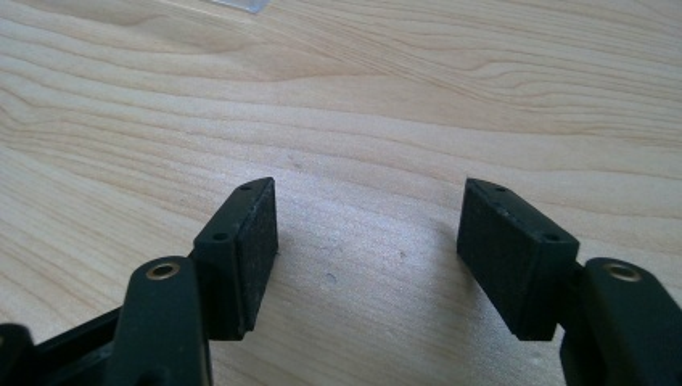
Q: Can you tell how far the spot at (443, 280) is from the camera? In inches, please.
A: 4.0 inches
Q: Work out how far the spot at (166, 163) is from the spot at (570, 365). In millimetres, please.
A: 124 millimetres
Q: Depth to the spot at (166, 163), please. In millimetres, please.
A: 120 millimetres
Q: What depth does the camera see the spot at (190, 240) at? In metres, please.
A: 0.106 metres
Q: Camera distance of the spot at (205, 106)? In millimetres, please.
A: 133 millimetres
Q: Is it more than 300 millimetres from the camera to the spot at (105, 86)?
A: no
